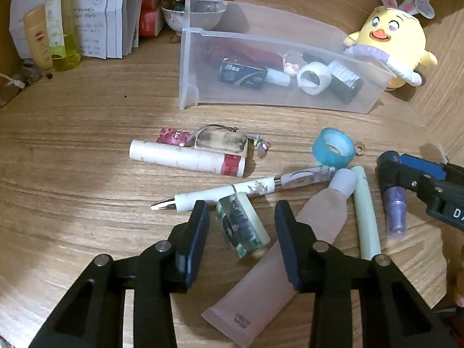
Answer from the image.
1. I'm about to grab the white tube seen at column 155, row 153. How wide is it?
I'd put it at 15 millimetres.
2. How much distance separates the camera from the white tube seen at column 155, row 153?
I'd estimate 139 millimetres.
